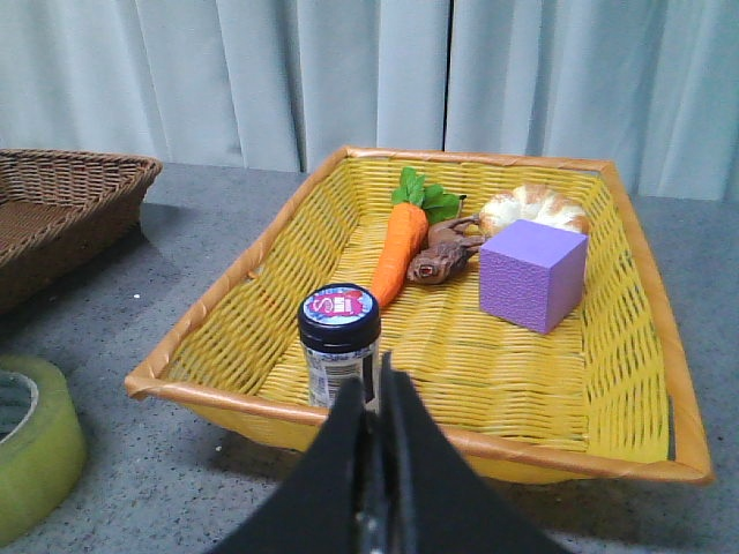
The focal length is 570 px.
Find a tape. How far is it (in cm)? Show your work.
Location: (42, 441)
Edges: (43, 360), (43, 517)
Apparent size = 517 − 360 = 157 px
Actual size ≈ 9.0 cm
Distance = focal length × actual size ÷ apparent size = 570 × 9.0 ÷ 157 = 32.7 cm
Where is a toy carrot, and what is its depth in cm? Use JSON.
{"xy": [422, 207], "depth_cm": 56.3}
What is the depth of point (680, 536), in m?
0.294
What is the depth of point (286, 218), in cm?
49.7
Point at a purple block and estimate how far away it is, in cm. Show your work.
Location: (532, 262)
Edges: (481, 263), (582, 288)
Apparent size = √((582 − 481)² + (288 − 263)²) = 104 px
Actual size ≈ 8.2 cm
Distance = focal length × actual size ÷ apparent size = 570 × 8.2 ÷ 104 = 44.9 cm
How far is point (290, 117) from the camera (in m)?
0.751
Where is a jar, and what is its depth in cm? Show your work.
Location: (340, 314)
Edges: (303, 345), (378, 345)
Apparent size = 378 − 303 = 75 px
Actual size ≈ 4.3 cm
Distance = focal length × actual size ÷ apparent size = 570 × 4.3 ÷ 75 = 32.7 cm
